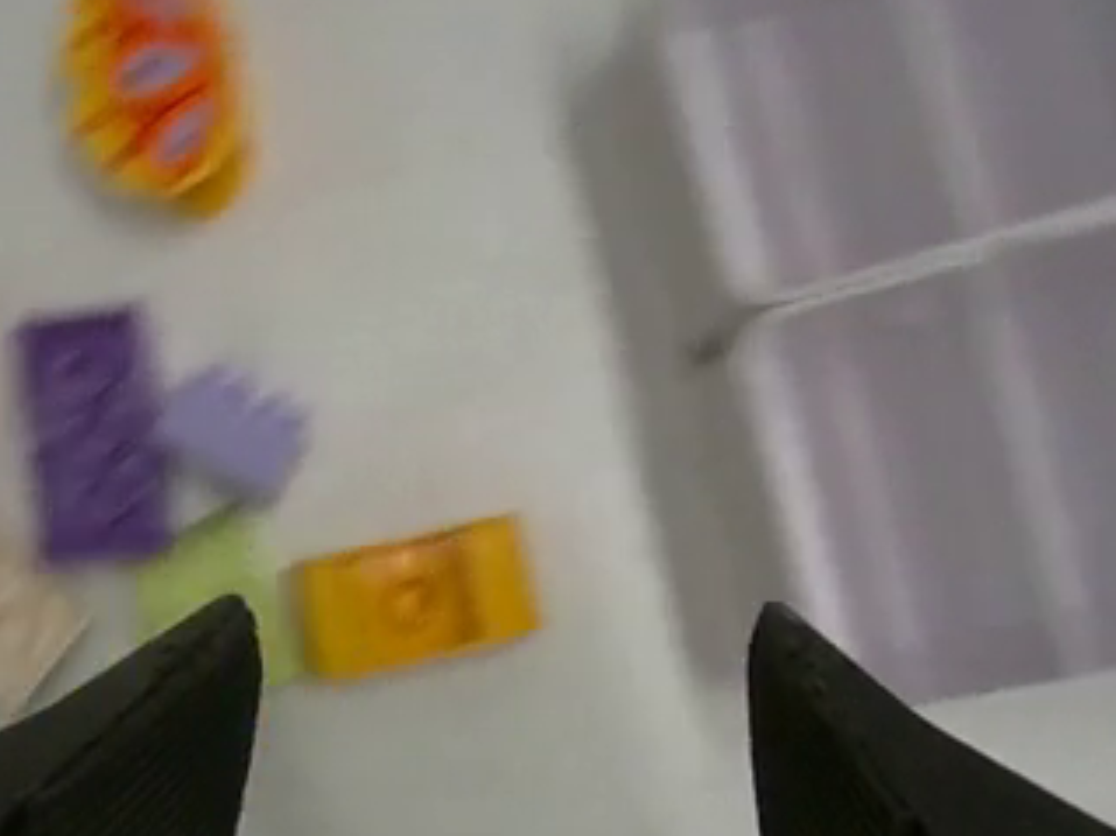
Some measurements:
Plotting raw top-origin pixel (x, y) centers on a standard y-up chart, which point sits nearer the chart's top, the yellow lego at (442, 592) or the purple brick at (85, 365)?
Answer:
the yellow lego
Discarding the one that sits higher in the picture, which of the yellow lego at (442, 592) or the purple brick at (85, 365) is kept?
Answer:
the yellow lego
